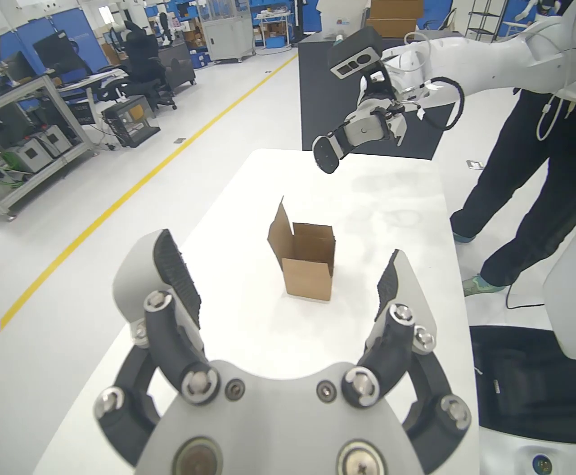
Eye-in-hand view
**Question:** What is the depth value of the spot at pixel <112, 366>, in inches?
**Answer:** It's about 14in away.

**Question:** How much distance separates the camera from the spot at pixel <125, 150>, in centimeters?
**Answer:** Close to 249cm.

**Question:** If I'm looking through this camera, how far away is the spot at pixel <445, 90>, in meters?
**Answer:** Depth: 0.35m.

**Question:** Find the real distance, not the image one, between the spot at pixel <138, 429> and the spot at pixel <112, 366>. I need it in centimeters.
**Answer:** Just about 43cm.

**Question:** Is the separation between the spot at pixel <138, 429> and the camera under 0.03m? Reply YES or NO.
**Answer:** NO.

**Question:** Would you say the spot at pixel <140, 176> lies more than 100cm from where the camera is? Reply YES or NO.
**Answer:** YES.

